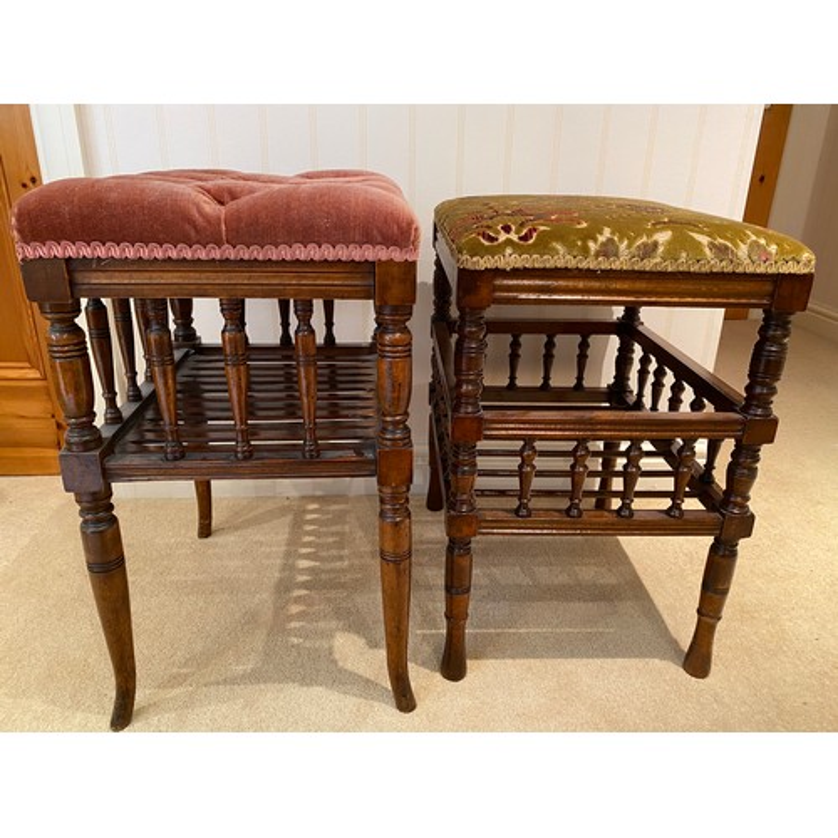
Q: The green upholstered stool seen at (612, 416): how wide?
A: 14.1 inches.
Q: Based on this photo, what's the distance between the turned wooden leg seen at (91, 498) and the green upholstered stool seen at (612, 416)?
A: 20.2 inches.
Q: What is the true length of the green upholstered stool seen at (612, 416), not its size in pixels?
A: 20.5 inches.
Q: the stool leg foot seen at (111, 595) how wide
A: 1.3 inches.
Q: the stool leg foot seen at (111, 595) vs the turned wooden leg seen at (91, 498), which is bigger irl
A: The turned wooden leg.
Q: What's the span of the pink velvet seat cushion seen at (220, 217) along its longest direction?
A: 13.7 inches.
